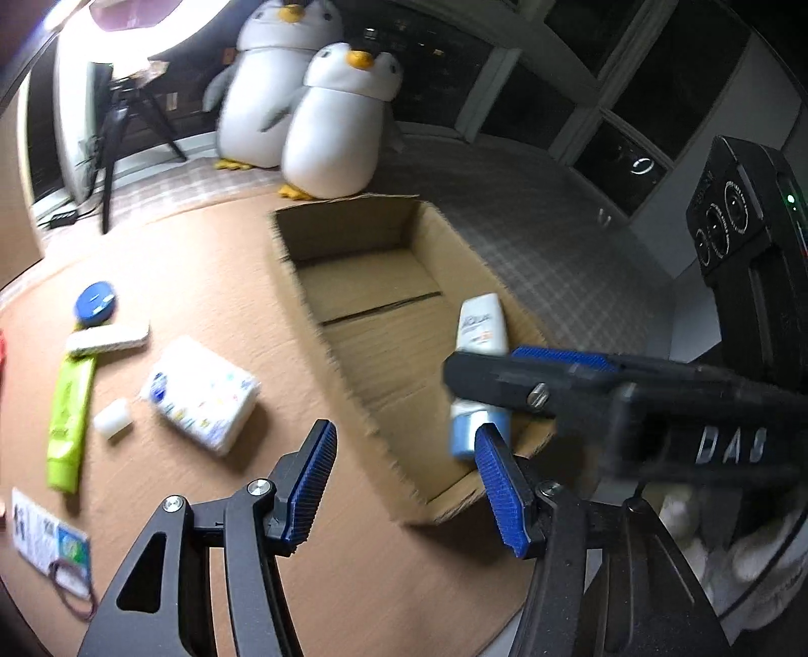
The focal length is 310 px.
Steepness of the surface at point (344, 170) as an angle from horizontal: 88°
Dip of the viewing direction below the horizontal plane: 49°
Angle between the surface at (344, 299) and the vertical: 88°
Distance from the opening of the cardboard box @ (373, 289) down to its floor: 0.061 m
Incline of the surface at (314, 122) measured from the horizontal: 78°
